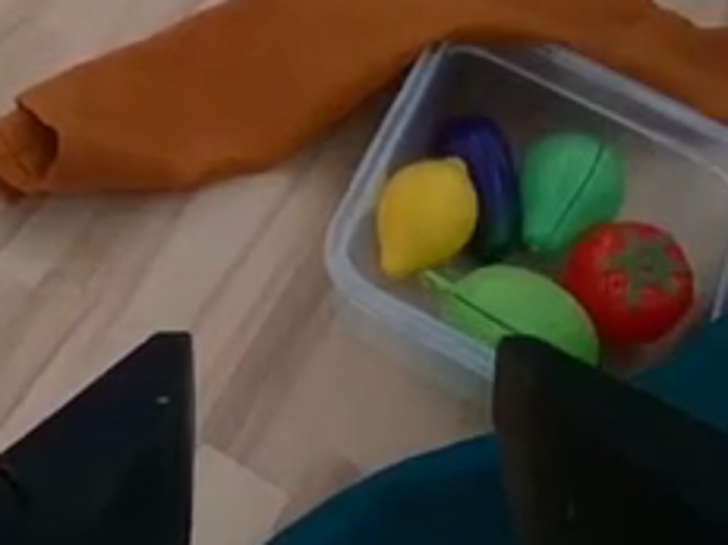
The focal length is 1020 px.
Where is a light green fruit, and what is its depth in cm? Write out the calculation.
Position in the image: (496, 300)
Edges: (439, 295), (589, 320)
Size in the image = sqrt((589 - 439)**2 + (320 - 295)**2) = 152 px
Actual size ~ 6.5 cm
Depth = focal length * actual size / size in the image = 1020 * 6.5 / 152 = 43.6 cm
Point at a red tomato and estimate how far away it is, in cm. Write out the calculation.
Position in the image: (631, 285)
Edges: (597, 228), (666, 329)
Size in the image = sqrt((666 - 597)**2 + (329 - 228)**2) = 122 px
Actual size ~ 5.3 cm
Depth = focal length * actual size / size in the image = 1020 * 5.3 / 122 = 44.3 cm
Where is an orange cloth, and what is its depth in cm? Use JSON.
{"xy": [181, 111], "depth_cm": 49.4}
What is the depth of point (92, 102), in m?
0.474
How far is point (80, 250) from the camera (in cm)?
46.1
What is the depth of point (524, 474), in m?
0.097
